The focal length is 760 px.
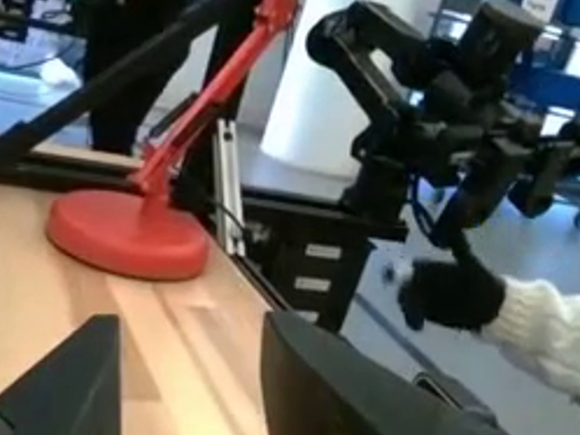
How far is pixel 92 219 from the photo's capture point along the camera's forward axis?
641mm

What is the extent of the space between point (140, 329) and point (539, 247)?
4004mm

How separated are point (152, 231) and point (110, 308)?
0.394 ft

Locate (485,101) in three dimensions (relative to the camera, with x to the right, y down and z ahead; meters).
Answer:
(0.188, -0.116, 0.809)

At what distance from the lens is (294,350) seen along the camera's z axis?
94 millimetres

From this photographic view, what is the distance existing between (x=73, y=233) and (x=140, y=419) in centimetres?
23.4

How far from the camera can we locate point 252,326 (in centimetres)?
60.0

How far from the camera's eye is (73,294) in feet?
1.802

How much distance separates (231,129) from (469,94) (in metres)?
0.239

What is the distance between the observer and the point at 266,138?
13.938ft

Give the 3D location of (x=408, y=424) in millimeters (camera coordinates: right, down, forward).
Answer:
(11, 20, 76)

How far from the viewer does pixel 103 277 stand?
23.43 inches

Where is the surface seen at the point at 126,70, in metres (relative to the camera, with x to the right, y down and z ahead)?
(-0.170, -0.153, 0.768)

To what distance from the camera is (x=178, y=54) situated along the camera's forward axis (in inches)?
30.56

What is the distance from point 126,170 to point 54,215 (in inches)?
8.83

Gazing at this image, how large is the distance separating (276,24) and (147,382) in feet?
1.385

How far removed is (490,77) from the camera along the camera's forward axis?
80.3 cm

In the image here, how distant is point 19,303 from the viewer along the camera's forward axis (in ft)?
1.674
